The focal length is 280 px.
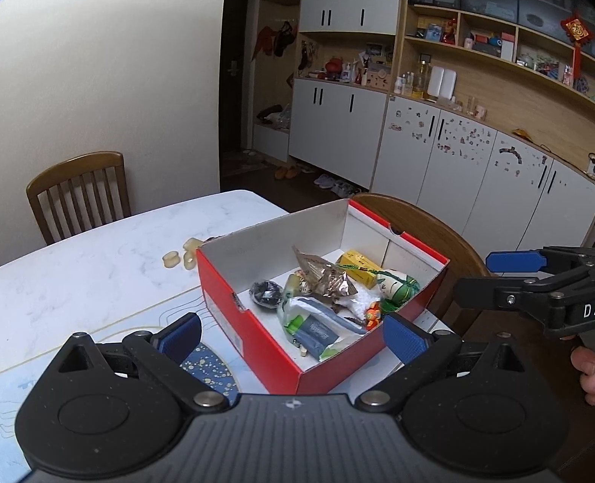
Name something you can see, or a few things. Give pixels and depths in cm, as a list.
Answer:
- crumpled foil wrapper (326, 277): 38.6 cm
- yellow carton (362, 276): 46.1 cm
- white marble table (87, 268): 42.7 cm
- red shoebox (235, 317): 29.9 cm
- starry blue placemat (212, 368): 31.8 cm

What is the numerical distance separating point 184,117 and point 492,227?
192.0 cm

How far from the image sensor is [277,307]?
38.6 centimetres

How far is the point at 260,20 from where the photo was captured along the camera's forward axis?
93.75 inches

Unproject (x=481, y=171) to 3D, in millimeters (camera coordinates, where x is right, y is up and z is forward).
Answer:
(1180, 452, 1500)

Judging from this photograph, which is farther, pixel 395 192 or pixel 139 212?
pixel 395 192

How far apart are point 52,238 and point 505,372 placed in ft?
4.460

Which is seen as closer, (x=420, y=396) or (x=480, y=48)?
(x=420, y=396)

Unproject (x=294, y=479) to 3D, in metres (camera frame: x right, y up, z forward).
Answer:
(0.000, -0.041, 0.036)

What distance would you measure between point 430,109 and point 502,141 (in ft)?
1.772

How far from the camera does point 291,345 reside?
35.8 centimetres

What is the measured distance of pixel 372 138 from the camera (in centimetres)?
203.6

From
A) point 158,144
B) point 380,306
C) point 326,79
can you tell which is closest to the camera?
point 380,306

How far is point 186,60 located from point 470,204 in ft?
6.077

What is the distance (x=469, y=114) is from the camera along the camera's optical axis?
5.358 feet

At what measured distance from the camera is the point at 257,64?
2682 mm

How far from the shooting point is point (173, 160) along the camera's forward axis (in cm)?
124.6

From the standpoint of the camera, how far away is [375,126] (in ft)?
6.477
